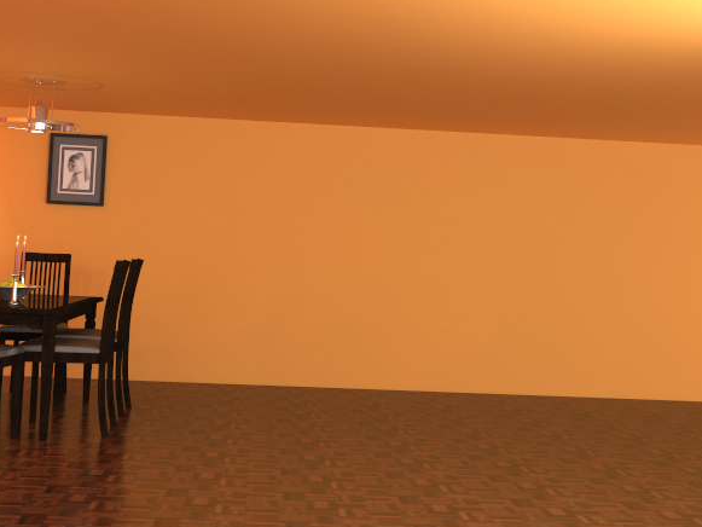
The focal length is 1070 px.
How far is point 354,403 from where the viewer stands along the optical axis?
20.9 feet

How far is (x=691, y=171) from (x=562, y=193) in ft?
2.96

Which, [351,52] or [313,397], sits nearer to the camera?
[351,52]

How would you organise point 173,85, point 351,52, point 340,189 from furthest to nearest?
point 340,189 → point 173,85 → point 351,52

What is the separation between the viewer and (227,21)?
389cm

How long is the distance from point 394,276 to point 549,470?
2623mm

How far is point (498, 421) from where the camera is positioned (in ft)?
19.5

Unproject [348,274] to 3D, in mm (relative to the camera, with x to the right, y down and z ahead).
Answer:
(-16, 73, 7023)

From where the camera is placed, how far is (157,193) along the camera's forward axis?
6.91 meters

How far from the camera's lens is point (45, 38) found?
14.4 feet

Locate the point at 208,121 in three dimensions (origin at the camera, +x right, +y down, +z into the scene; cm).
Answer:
(-93, -92, 693)

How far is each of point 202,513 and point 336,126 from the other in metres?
3.83

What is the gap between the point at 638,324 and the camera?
719 centimetres

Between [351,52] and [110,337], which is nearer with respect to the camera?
[351,52]

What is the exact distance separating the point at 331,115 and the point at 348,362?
5.37ft

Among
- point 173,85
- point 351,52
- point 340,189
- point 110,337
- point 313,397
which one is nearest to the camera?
point 351,52

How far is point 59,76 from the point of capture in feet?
17.8

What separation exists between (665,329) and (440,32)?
3949 millimetres

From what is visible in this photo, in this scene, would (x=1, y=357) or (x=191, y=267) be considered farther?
(x=191, y=267)

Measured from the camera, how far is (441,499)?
3.97 metres

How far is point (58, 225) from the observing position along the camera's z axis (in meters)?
6.86

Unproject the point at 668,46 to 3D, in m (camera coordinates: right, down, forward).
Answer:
(1.19, -0.81, 3.99)

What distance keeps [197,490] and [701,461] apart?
2430 mm
